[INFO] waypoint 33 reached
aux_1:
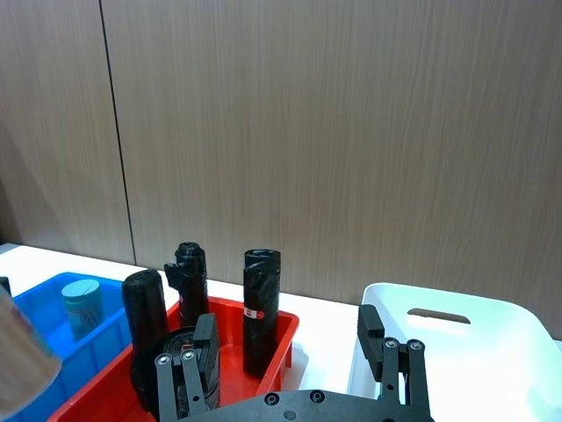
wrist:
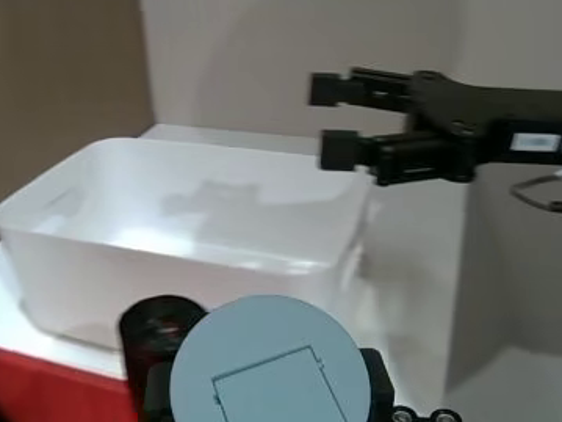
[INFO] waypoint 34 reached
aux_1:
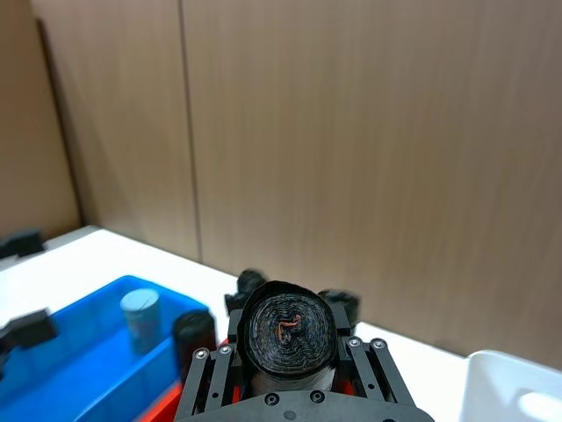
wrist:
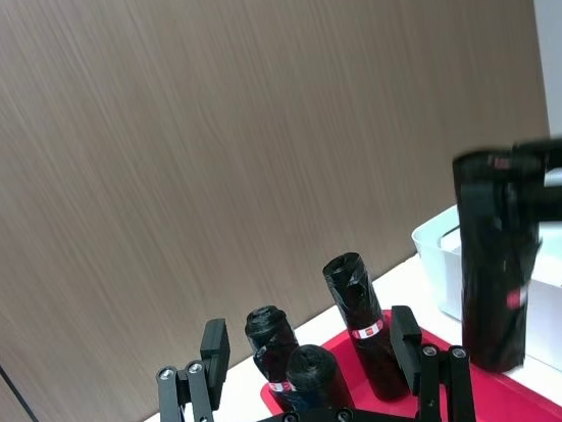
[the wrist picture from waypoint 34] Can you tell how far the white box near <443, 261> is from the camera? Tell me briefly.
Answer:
Maybe 47.7 cm.
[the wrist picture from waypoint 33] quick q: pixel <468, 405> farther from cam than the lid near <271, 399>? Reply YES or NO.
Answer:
YES
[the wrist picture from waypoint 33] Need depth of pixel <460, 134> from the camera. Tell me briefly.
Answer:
I'd say 28.6 cm.
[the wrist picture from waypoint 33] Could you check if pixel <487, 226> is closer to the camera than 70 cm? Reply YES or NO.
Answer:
NO
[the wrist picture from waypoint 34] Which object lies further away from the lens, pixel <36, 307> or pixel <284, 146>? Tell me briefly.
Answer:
Pixel <284, 146> is farther.
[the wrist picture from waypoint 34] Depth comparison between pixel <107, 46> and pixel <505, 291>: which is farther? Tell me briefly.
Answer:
Pixel <107, 46>.
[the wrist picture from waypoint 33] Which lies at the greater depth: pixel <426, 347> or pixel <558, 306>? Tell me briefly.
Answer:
I'd go with pixel <558, 306>.
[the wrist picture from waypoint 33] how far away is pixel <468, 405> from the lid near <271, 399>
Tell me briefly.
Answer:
Around 107.7 cm, point to point.
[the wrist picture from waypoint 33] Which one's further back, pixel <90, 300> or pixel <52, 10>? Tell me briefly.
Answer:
My answer is pixel <52, 10>.
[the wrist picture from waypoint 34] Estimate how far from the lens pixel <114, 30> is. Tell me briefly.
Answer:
About 45.7 cm from the camera.
